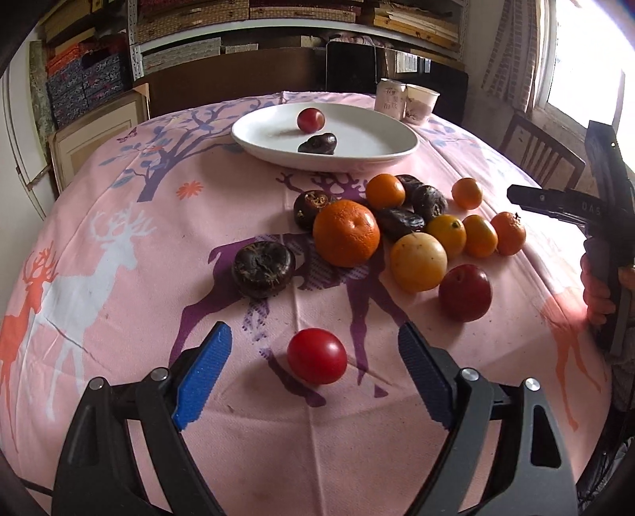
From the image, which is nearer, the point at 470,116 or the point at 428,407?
the point at 428,407

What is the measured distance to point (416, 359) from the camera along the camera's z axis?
0.088 metres

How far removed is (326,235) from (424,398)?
11.2 cm

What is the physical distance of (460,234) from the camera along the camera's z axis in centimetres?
16.5

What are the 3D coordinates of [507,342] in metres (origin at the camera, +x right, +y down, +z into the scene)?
(0.144, 0.060, 0.132)

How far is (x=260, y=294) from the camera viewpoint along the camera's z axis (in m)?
0.146

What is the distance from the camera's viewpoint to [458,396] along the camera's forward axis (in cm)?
6.1

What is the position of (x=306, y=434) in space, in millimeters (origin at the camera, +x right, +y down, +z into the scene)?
(-4, 89, 103)

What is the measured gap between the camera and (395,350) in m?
0.136

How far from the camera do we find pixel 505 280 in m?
0.172

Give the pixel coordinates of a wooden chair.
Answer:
(535,153)

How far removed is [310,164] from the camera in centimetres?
22.6

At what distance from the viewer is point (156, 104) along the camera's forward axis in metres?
0.793

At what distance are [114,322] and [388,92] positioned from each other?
545 millimetres

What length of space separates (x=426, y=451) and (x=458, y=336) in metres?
0.080

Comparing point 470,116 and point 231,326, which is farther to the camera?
point 470,116

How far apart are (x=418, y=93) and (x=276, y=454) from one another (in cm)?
57.0

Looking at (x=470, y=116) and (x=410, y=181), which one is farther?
(x=470, y=116)
